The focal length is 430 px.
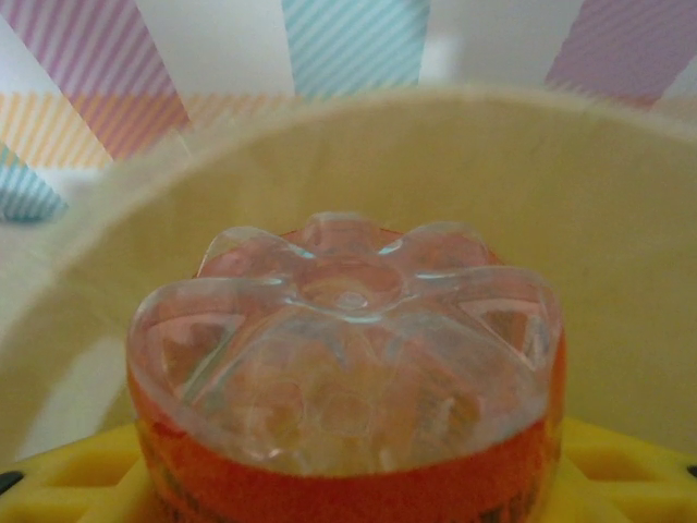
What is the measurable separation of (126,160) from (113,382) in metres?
0.310

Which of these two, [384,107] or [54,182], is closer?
[384,107]

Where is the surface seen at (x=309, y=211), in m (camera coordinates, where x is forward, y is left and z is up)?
(0.150, 0.012, 0.018)

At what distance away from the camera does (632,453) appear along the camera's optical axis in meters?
0.067

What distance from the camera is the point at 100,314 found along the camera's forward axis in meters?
0.118

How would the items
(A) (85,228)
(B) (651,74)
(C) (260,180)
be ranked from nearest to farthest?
(A) (85,228) < (C) (260,180) < (B) (651,74)

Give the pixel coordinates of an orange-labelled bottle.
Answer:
[346, 360]

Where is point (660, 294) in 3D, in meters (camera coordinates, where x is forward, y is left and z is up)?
(0.164, -0.123, -0.012)

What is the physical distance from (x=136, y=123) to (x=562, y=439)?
36.7cm

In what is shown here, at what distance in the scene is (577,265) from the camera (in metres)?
0.177

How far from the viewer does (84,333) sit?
0.116 metres

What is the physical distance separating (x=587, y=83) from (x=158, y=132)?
1.075 feet

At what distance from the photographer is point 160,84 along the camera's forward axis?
0.306 m

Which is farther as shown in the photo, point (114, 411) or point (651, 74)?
point (651, 74)

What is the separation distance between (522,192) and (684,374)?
10.5cm

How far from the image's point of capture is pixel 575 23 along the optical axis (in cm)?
25.6

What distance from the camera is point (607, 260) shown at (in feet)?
0.551

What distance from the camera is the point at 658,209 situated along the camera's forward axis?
0.142 metres
